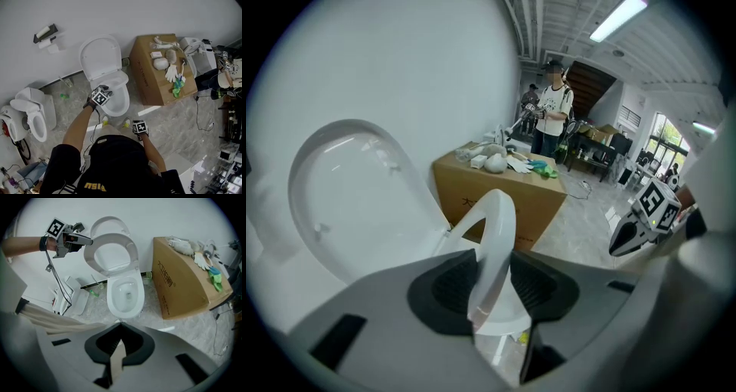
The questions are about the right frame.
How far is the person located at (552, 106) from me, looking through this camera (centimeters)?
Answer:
101.8 centimeters.
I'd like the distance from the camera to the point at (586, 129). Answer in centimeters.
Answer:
198.9 centimeters.
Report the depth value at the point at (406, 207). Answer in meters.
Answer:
0.327 meters.
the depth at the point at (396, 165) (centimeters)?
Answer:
27.7 centimeters.
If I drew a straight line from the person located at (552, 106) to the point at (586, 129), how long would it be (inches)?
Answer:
73.2 inches.
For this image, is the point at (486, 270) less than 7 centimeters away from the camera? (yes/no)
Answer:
No.
